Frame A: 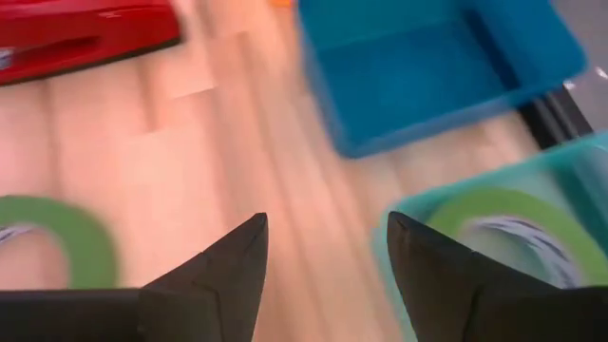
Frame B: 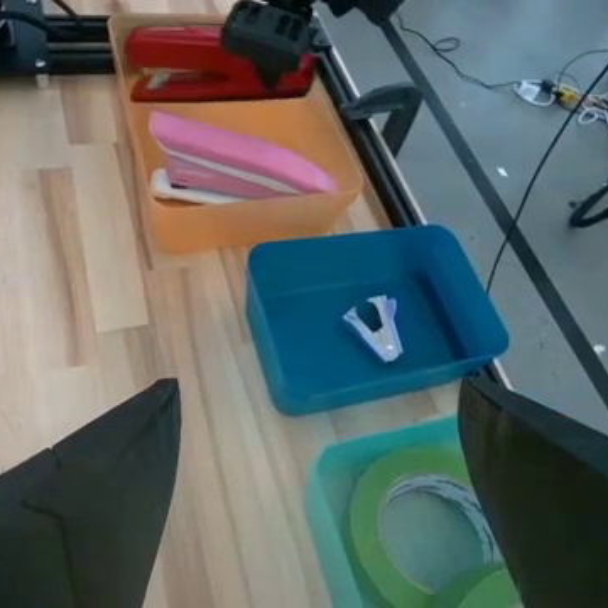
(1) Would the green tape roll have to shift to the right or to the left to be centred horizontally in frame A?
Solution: right
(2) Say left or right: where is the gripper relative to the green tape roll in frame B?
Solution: left
